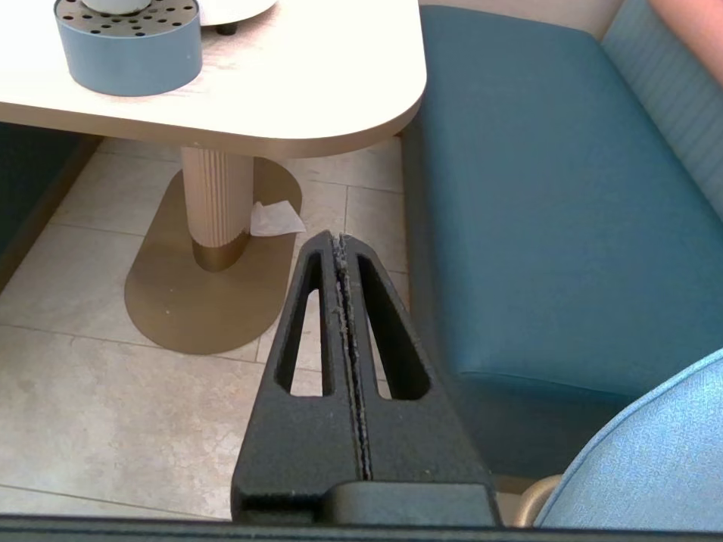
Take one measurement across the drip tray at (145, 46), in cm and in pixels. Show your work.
Actual size ≈ 11.3 cm
Opposite edges: (63, 46), (201, 46)
Size in pixels = 201 - 63 = 138 px
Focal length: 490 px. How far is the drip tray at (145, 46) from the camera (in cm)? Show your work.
Distance = focal length × actual size / size in pixels = 490 × 11.3 / 138 = 40.1 cm
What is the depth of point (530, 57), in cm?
116.4
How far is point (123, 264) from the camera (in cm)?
123.8
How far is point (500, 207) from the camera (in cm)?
80.8
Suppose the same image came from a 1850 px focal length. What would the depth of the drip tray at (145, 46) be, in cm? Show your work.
Distance = focal length × actual size / size in pixels = 1850 × 11.3 / 138 = 151.5 cm
